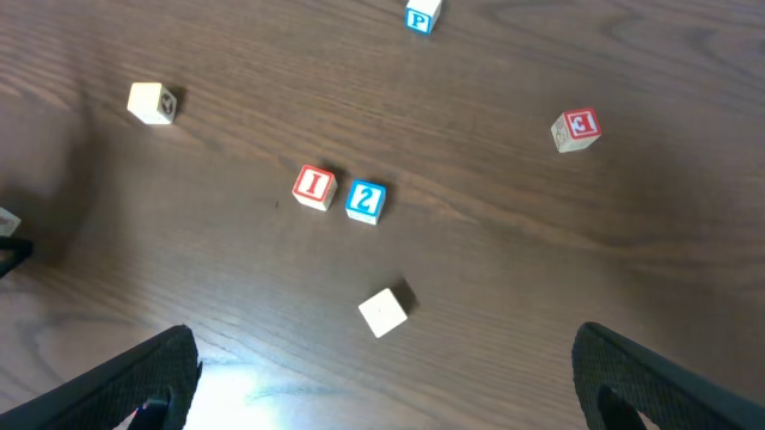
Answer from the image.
Input: How big is the gap between the gripper tips and the cube @ 577,131? In cm, please. Number only.
Output: 34.4
